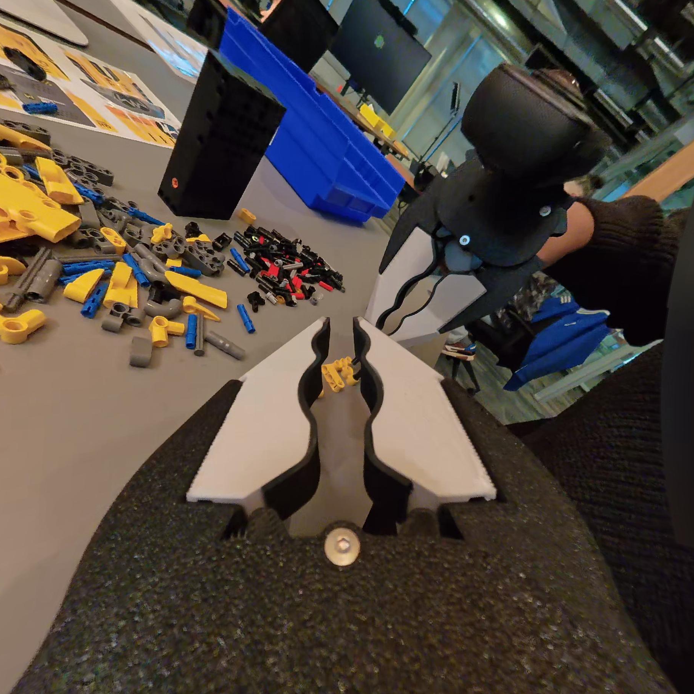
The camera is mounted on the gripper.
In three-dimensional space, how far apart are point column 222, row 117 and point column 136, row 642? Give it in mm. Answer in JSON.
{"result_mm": 256}
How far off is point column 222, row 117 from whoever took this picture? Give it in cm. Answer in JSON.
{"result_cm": 20.3}
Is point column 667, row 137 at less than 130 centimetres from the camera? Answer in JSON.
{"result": false}
